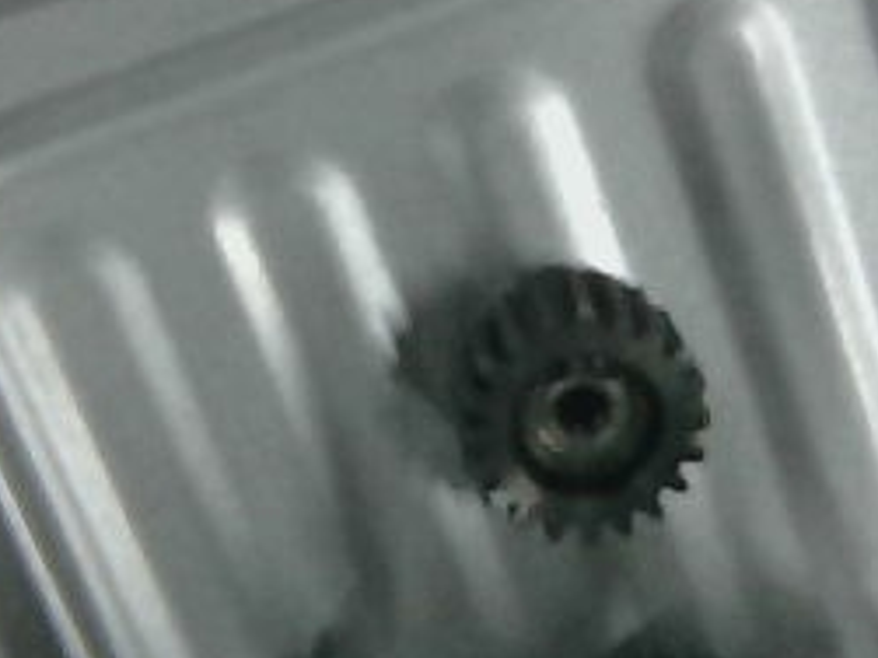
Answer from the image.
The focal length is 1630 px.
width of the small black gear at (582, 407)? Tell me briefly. My estimate is 2.1 cm.
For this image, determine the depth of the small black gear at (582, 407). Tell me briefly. Estimated at 14.0 cm.
